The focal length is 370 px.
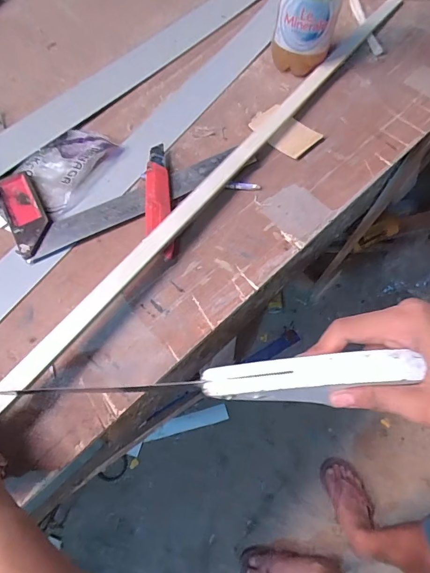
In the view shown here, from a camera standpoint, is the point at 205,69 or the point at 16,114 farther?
the point at 205,69

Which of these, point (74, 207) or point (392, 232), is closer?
point (74, 207)

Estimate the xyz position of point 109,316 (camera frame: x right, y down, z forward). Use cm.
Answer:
(-11.1, 3.2, 39.1)

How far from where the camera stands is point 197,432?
3.672 ft

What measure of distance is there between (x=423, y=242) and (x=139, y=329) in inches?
50.38

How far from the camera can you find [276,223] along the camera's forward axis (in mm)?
445

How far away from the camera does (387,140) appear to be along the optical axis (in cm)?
51.2

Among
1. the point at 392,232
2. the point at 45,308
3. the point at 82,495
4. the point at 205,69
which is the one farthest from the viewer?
the point at 392,232

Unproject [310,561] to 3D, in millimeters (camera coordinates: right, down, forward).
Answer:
(242, 695, 940)

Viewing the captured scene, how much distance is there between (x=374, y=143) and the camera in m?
0.509

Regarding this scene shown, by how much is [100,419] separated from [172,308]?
0.129 m

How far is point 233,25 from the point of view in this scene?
2.004 feet

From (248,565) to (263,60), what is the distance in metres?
1.148

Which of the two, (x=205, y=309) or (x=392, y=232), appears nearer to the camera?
(x=205, y=309)

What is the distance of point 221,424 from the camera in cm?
113.5

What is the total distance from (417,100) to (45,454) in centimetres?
65.6

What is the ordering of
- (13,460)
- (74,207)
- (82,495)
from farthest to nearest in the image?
(82,495) → (74,207) → (13,460)

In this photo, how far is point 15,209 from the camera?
436 mm

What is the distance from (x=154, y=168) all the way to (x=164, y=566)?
3.416ft

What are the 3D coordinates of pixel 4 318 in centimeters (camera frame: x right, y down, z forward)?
(-22.2, 3.4, 39.2)

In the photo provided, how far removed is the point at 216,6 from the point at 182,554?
124.5cm

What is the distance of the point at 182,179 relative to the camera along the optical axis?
1.533 ft

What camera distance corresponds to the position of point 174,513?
1.035 m
